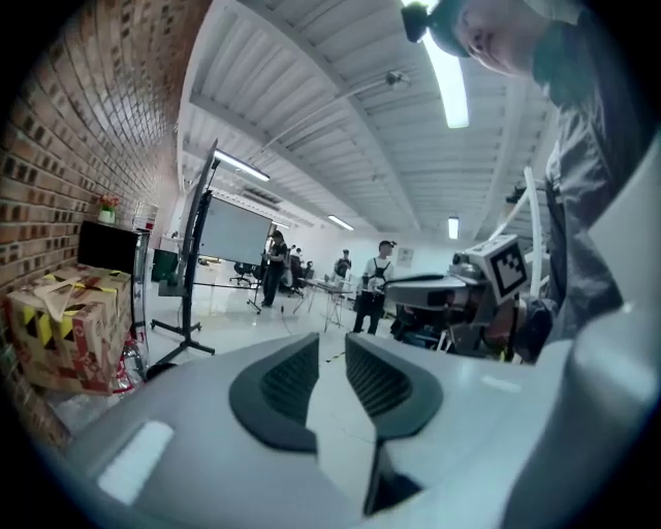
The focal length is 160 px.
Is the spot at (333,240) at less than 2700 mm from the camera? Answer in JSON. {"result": false}
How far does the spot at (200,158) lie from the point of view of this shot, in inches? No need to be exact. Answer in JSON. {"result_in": 96}
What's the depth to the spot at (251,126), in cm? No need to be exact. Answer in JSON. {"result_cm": 176}
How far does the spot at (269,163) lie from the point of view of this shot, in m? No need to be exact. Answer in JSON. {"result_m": 2.84}
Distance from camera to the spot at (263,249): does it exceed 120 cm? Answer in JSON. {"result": true}
